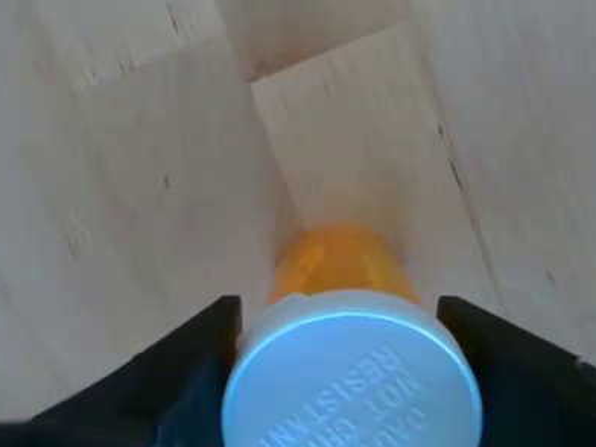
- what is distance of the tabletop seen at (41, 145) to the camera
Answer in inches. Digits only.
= 5.9
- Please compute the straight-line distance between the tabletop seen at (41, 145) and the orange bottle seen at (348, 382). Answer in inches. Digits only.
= 4.8
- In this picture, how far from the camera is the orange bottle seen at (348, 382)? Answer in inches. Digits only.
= 3.3
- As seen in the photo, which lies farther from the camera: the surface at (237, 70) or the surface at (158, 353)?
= surface at (237, 70)
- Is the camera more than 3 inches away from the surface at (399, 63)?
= yes
